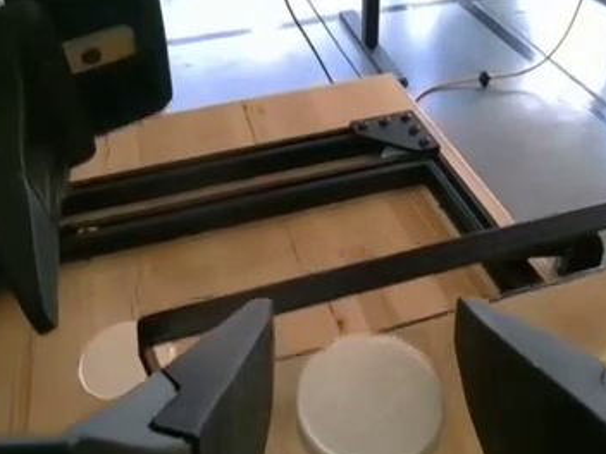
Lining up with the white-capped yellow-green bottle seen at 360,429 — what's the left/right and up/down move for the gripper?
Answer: 0.004 m to the left, then 0.010 m down
